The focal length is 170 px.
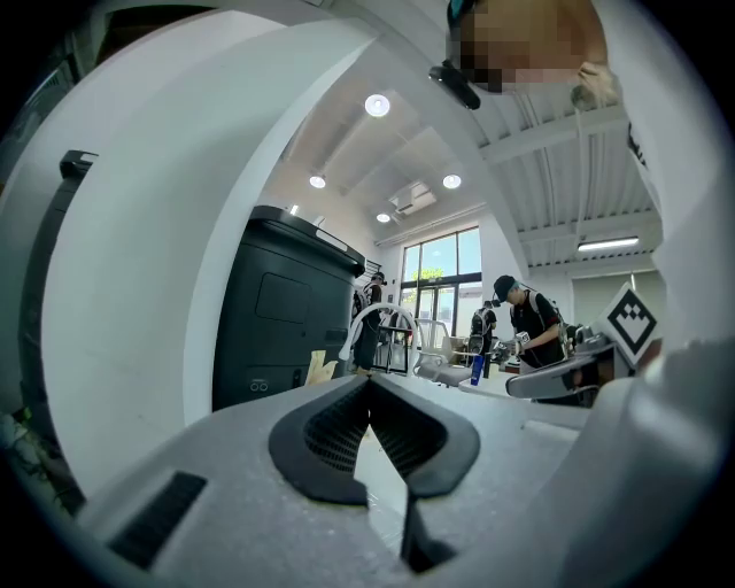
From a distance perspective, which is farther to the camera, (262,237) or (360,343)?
(360,343)

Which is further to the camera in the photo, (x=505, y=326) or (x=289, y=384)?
(x=505, y=326)

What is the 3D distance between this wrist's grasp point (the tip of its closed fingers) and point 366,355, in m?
2.599

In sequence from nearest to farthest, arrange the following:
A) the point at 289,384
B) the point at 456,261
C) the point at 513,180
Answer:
1. the point at 289,384
2. the point at 513,180
3. the point at 456,261

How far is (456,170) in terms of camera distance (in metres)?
3.946

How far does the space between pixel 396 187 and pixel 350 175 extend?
1548mm

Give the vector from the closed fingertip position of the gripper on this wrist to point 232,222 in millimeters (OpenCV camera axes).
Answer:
(-233, -168, 125)

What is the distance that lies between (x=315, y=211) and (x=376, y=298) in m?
4.458

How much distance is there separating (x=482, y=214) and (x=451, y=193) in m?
1.170

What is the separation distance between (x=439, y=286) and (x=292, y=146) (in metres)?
6.443

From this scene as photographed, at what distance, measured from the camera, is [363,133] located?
11.723ft

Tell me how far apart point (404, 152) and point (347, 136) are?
1.574m

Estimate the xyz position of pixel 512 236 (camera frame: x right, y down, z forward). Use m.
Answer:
(2.381, -0.910, 2.307)

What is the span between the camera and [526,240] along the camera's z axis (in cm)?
236.4

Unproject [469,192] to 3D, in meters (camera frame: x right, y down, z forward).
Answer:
(3.113, -3.052, 4.498)

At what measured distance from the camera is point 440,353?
62.36 inches

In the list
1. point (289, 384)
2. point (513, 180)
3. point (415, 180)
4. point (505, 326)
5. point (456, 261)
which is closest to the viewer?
point (289, 384)

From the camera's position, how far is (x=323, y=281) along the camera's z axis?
1.894 ft

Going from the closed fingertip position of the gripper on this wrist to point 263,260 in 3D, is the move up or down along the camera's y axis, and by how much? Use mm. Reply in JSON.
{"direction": "up", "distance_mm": 138}

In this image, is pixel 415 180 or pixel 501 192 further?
pixel 415 180

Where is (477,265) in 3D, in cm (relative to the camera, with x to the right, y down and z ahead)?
(333.6, -77.4, 478.8)

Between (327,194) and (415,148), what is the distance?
3.264 meters

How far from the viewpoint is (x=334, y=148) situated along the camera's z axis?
4120 millimetres

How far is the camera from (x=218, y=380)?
0.327 metres

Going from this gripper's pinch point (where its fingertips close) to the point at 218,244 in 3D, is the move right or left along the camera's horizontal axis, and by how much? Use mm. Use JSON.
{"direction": "left", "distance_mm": 226}

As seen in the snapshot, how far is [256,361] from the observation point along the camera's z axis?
402 mm

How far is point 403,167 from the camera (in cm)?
436.1
